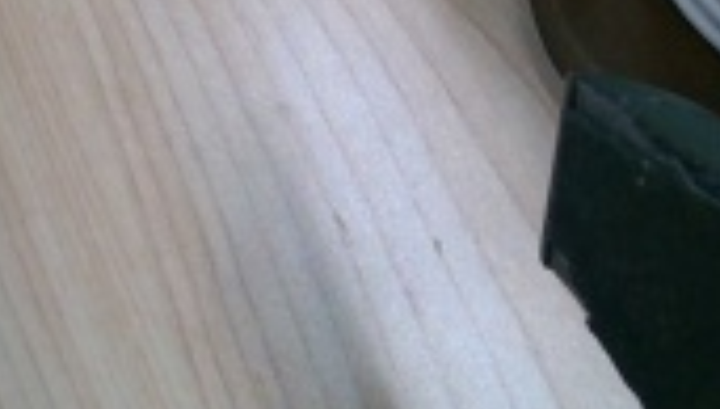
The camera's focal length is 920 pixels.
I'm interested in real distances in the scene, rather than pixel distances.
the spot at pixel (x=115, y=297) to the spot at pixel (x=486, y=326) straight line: 6 cm
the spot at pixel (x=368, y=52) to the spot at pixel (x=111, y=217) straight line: 6 cm
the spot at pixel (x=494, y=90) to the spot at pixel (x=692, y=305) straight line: 10 cm
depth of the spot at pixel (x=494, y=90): 18 cm
